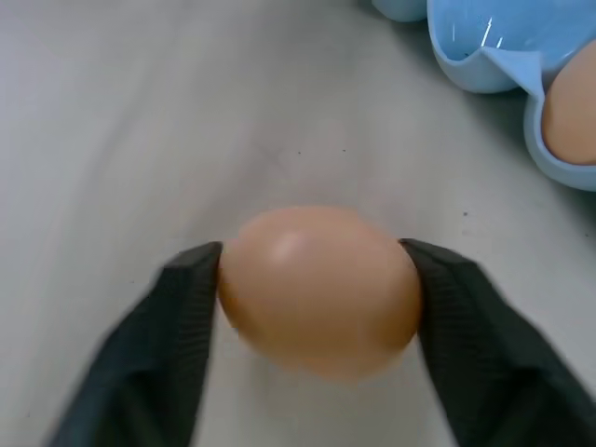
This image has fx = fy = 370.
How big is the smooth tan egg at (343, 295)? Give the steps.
True size: about 4.8 cm
Edges: (221, 260), (419, 317)
Size in pixels = sqrt((419 - 221)^2 + (317 - 260)^2) = 206 px
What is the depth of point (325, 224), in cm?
8.6
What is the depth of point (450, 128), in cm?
14.5
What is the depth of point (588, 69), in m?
0.107
